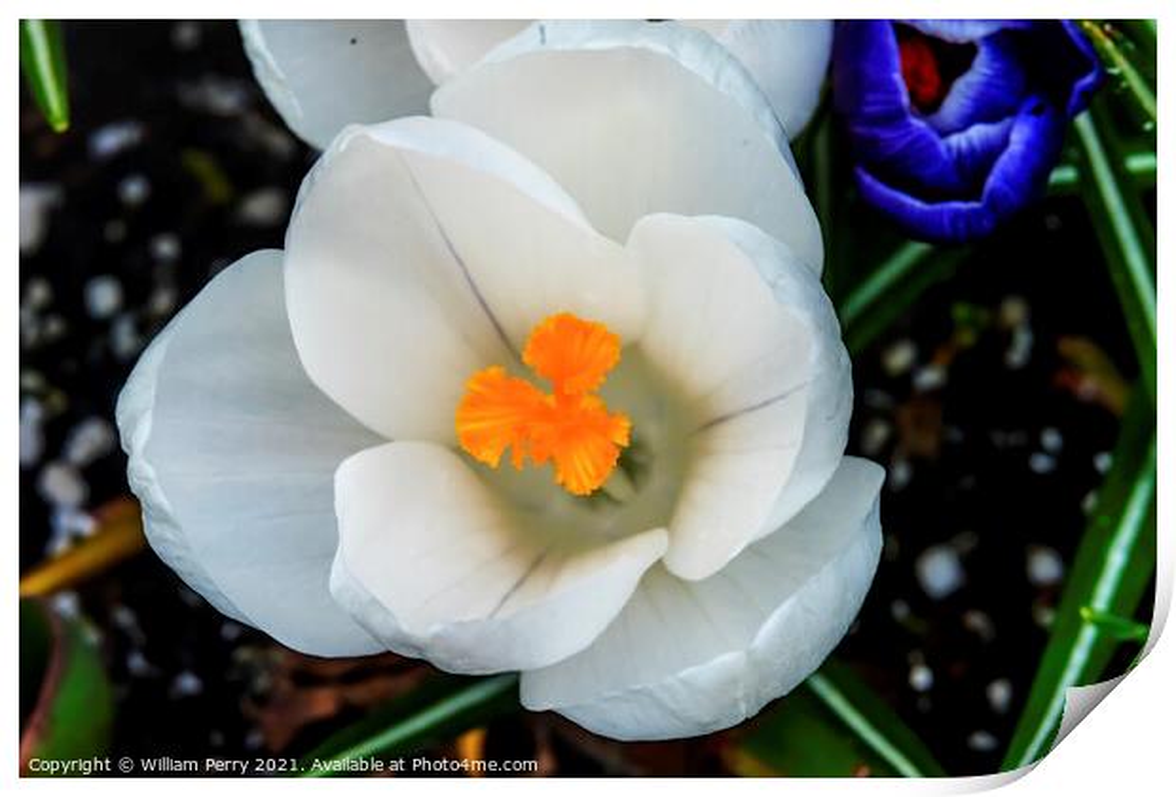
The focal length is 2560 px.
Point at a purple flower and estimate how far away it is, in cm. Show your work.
Pixel: (958, 114)
Edges: (852, 143), (1101, 76)
Apparent size = sqrt((1101 - 852)**2 + (143 - 76)**2) = 258 px
Real size ~ 1.9 cm
Depth = focal length * real size / apparent size = 2560 * 1.9 / 258 = 18.9 cm
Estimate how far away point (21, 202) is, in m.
0.194
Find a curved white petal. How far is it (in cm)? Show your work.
Pixel: (243, 460)
Edges: (205, 289), (285, 642)
Apparent size = sqrt((285 - 205)**2 + (642 - 289)**2) = 362 px
Real size ~ 2.5 cm
Depth = focal length * real size / apparent size = 2560 * 2.5 / 362 = 17.7 cm
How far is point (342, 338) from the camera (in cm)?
17.8
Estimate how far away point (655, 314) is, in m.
0.178
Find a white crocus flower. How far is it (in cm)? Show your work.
Pixel: (533, 367)
Edges: (124, 435), (846, 367)
Apparent size = sqrt((846 - 124)**2 + (435 - 367)**2) = 725 px
Real size ~ 5.0 cm
Depth = focal length * real size / apparent size = 2560 * 5.0 / 725 = 17.7 cm
